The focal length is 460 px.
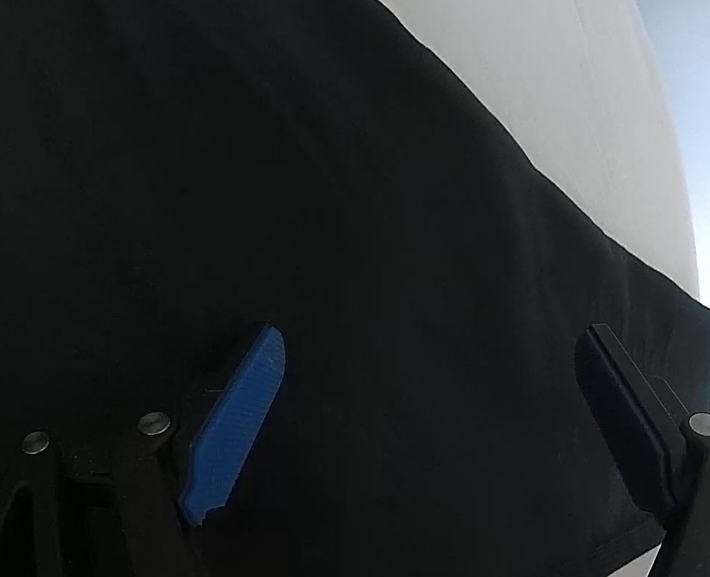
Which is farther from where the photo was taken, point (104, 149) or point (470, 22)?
point (470, 22)

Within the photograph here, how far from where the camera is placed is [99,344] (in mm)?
124

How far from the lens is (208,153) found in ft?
0.504

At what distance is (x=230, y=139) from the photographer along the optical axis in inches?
6.22

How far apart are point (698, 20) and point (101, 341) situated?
6.270ft

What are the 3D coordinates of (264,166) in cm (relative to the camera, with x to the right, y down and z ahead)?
(-3.5, -4.4, 16.4)

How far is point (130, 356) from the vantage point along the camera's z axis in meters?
0.128

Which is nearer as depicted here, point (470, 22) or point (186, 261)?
point (186, 261)

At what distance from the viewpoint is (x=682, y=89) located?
114.0 cm

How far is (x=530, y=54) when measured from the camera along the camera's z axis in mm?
343

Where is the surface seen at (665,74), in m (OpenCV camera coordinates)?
(1.086, -0.728, 1.212)

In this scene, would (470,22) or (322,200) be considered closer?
(322,200)

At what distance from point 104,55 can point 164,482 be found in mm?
144

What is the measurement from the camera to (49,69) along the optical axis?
0.122 m

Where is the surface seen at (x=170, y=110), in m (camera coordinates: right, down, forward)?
(-0.069, -0.060, 0.147)

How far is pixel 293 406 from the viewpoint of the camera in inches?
6.16

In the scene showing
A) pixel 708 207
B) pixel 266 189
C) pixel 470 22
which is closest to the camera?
pixel 266 189

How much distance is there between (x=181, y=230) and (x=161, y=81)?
0.056 meters

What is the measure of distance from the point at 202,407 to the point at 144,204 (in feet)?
0.256

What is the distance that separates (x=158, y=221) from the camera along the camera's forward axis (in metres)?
0.143

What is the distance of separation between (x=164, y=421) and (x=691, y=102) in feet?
5.382

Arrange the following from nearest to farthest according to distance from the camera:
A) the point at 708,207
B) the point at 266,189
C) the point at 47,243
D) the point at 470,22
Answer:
the point at 47,243 < the point at 266,189 < the point at 470,22 < the point at 708,207

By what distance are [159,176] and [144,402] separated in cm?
7.4
